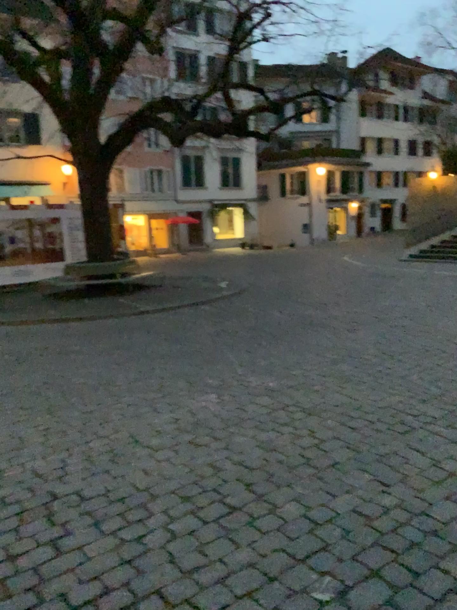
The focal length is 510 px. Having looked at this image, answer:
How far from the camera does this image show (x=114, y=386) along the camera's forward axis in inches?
187

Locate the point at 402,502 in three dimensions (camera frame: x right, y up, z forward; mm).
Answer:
(850, -994, 2475)

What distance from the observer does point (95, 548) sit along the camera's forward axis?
226 centimetres

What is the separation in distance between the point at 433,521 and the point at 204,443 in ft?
4.81

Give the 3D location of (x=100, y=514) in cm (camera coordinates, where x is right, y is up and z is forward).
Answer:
(-63, -107, 252)

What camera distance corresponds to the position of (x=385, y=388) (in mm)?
4199

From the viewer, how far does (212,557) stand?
84.4 inches

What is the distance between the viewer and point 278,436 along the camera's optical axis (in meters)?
3.35

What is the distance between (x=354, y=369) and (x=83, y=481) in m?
2.81

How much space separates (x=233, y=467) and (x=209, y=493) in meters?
0.31

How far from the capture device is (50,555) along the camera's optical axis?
224 centimetres

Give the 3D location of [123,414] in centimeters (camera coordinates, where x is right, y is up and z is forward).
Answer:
(-80, -90, 394)

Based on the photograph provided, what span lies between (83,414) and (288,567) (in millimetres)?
2378

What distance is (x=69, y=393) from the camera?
4.59 metres

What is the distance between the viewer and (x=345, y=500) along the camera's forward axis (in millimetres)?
2516

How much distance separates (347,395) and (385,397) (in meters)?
0.29

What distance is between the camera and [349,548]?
7.05ft
